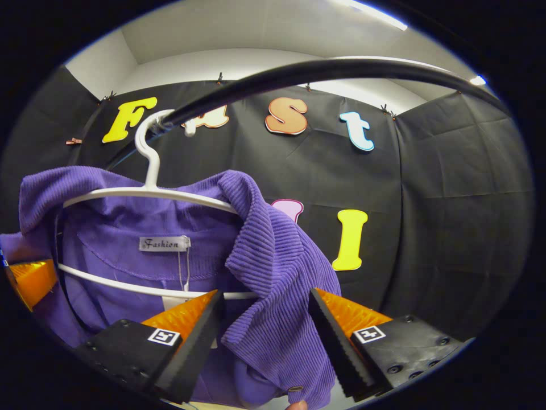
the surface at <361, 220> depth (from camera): 0.705 metres.
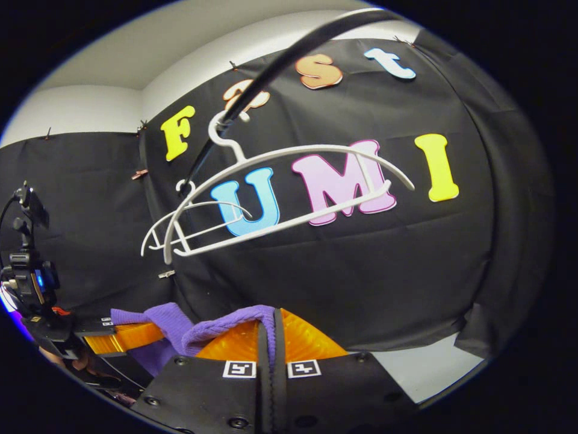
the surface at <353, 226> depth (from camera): 0.683 metres.
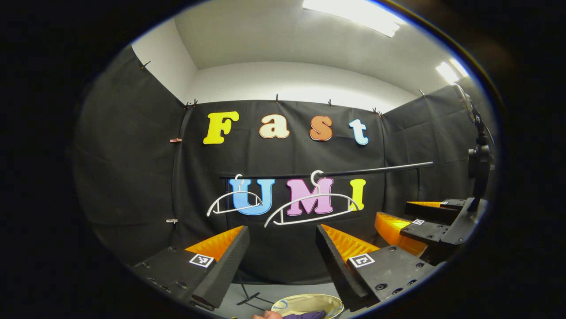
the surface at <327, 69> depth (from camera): 1.745 metres.
